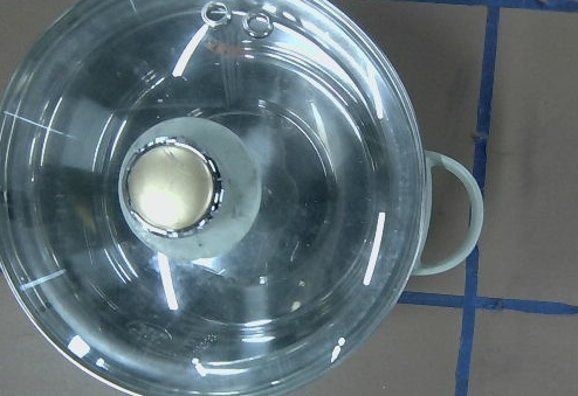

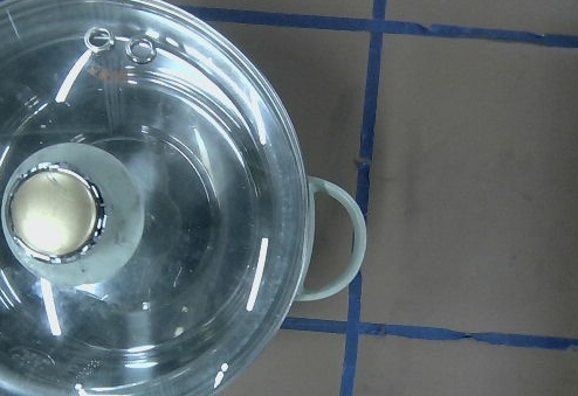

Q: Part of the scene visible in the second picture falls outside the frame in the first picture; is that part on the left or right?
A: right
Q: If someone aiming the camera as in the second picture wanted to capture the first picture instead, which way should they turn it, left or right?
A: left
